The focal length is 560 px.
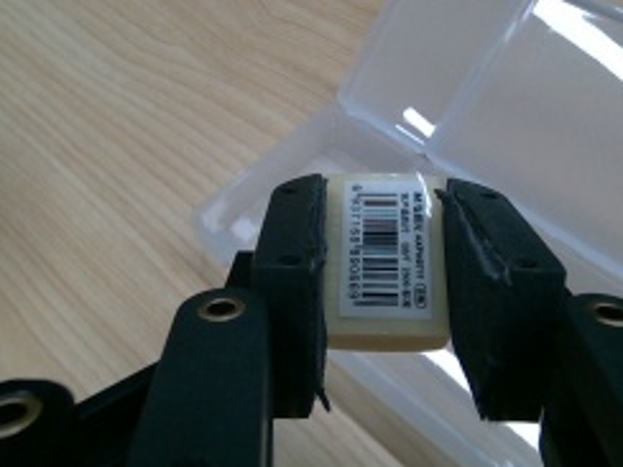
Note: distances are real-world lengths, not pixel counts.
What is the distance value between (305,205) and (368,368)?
0.092 metres

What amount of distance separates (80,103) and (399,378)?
0.174 m

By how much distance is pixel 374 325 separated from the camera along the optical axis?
3.62 inches

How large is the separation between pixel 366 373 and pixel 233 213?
76 millimetres

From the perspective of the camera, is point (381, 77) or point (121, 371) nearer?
point (121, 371)

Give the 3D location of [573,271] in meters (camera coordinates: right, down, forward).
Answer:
(0.090, 0.013, 0.187)

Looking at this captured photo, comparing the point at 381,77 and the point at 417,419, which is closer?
the point at 417,419

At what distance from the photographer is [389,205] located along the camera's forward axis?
0.102m

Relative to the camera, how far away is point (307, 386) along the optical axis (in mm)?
81

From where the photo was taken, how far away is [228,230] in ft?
0.656

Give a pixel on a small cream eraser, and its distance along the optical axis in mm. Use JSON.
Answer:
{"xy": [386, 271], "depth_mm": 95}

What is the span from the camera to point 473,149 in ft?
0.620

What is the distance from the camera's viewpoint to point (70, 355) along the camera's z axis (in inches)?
6.90

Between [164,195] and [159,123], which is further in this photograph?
[159,123]

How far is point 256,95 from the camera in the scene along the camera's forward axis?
239 mm

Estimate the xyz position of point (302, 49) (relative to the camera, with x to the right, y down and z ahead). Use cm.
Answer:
(-0.4, -8.6, 25.7)

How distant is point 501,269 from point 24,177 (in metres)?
0.197

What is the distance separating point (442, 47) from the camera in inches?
7.48
